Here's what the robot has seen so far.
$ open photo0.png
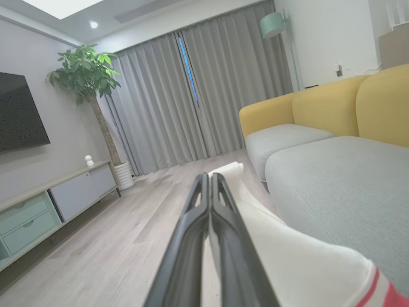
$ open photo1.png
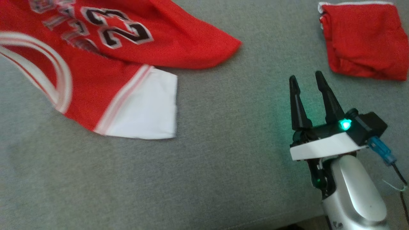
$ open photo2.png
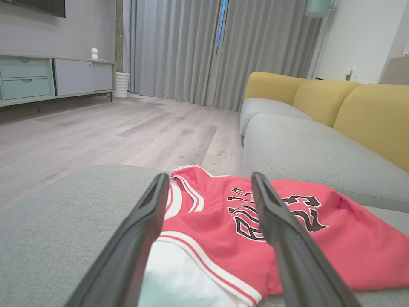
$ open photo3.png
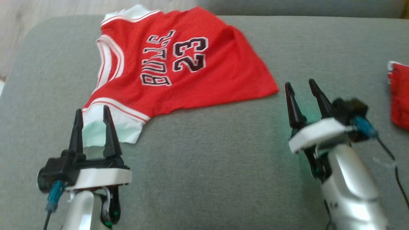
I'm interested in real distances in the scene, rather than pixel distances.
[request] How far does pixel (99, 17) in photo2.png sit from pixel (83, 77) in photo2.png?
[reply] ~112 centimeters
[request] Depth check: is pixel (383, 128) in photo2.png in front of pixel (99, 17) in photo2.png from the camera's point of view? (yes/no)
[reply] yes
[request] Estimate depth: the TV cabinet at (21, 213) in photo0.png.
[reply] ~144 centimeters
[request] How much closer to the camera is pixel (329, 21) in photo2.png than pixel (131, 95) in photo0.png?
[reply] 70 centimeters
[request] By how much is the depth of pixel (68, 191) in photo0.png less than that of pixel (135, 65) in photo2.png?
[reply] 170 centimeters
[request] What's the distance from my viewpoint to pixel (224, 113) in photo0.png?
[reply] ~335 centimeters
